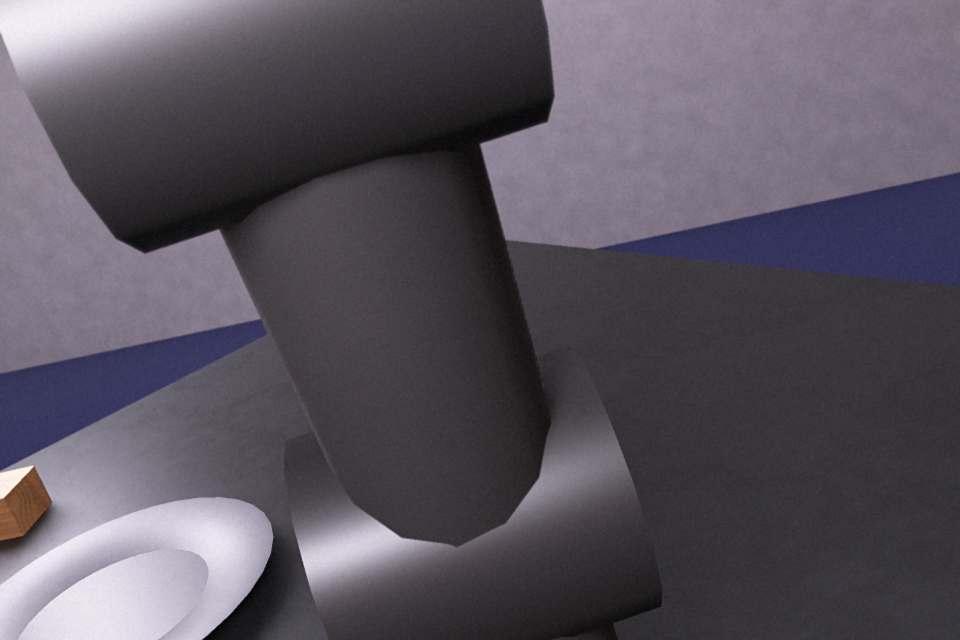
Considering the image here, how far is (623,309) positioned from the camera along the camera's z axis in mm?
936

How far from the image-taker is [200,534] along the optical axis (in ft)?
2.491

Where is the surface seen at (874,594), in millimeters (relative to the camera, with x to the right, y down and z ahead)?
(192, 134, 515)

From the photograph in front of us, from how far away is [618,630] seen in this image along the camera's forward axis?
0.546 meters

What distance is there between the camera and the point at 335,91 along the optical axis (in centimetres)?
22.1

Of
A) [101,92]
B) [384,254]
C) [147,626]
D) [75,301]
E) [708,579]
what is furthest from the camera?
[75,301]

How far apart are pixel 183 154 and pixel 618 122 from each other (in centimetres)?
310.4

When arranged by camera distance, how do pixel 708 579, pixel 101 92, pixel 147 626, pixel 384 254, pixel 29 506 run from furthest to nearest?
pixel 29 506, pixel 147 626, pixel 708 579, pixel 384 254, pixel 101 92

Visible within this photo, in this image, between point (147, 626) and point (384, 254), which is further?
point (147, 626)

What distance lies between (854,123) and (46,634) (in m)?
2.875

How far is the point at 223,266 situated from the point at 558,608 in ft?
11.556

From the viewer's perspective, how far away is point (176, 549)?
759mm

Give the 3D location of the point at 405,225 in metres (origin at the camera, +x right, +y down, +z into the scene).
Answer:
(-0.018, -0.023, 0.257)

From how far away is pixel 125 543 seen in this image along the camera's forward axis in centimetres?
78.0

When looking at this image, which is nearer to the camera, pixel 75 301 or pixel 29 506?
pixel 29 506

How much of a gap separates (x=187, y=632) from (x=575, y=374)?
398 mm

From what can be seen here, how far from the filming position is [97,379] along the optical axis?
3.687 metres

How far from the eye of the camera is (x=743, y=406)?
0.719m

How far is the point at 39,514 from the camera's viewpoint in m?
0.893

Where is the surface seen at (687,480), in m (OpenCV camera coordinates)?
(0.128, 0.099, 0.655)

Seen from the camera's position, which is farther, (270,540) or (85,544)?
(85,544)

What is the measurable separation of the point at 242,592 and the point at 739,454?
12.69 inches

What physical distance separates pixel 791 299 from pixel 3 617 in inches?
24.88
